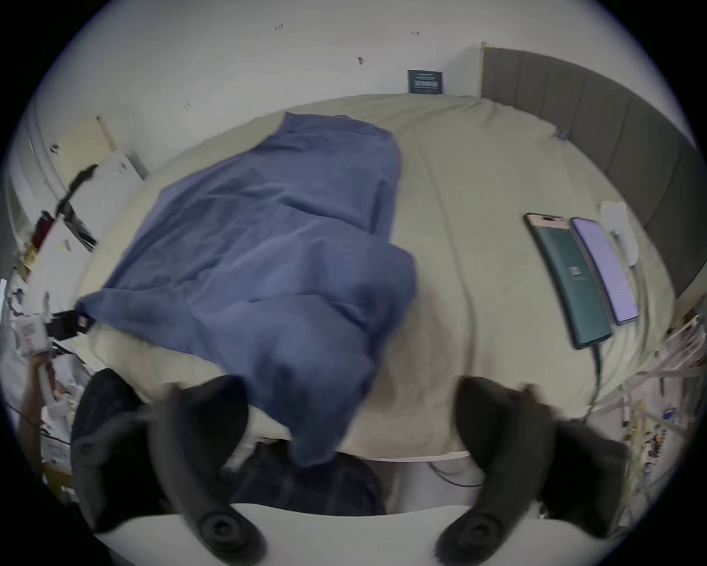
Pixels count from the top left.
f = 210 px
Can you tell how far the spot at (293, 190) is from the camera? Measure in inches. approx. 9.3 in
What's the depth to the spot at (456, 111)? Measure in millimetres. approx. 392 mm
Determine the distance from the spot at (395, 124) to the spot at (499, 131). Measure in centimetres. approx. 23.9 cm
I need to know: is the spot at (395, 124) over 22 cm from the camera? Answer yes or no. yes
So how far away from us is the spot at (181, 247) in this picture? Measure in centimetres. approx. 23.7 cm
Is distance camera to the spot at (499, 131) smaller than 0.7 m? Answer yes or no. yes
